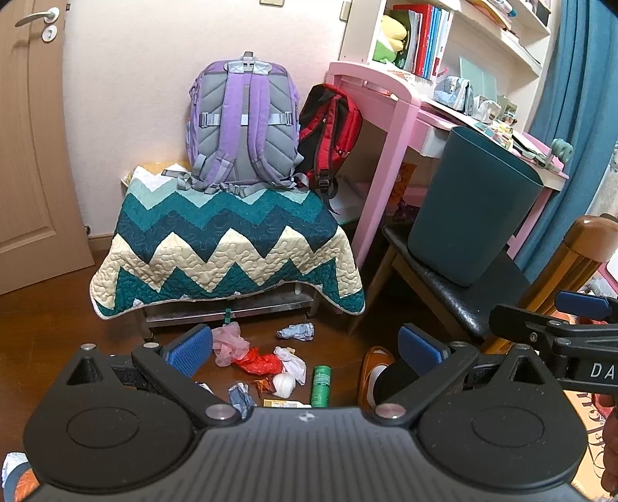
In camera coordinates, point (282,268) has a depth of 759 mm.
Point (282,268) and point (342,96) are 547 mm apart.
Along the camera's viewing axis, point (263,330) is 920 mm out.
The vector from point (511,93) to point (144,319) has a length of 1996 mm.
